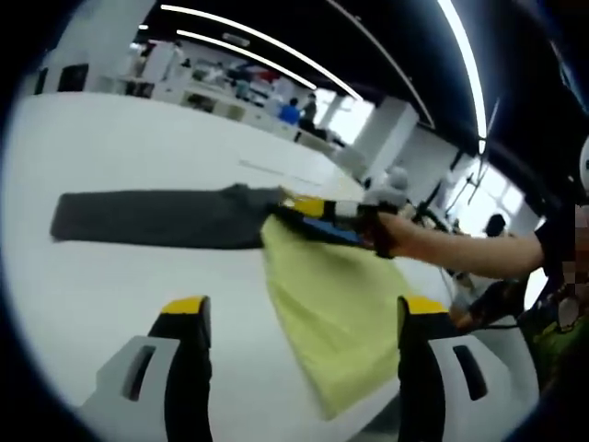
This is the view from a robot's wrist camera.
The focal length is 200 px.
Could you estimate how far the garment located at [336, 308] is from the camera? Report lengths in cm.

23.4 cm

Say the depth of the dark grey template located at [152, 219]. Report lengths in cm.

19.4 cm

Find the depth of the spot at pixel [336, 107]. Report lengths in cm.

533.5 cm

What is the distance between the camera and the spot at pixel [258, 68]? Report lengths in cm.

455.7 cm

how much further back is the spot at pixel [232, 146] compared to the spot at pixel [236, 367]
Report lengths in cm.

43.7 cm

Who's closer to the camera, the spot at pixel [380, 309] or the spot at pixel [351, 251]?

the spot at pixel [380, 309]

what's the real distance the dark grey template located at [152, 219] to the garment located at [336, 308]
Report lengths in cm.

26.5 cm

What's the range from the camera to the spot at pixel [291, 339]? Report lengths in cm.

17.0 cm

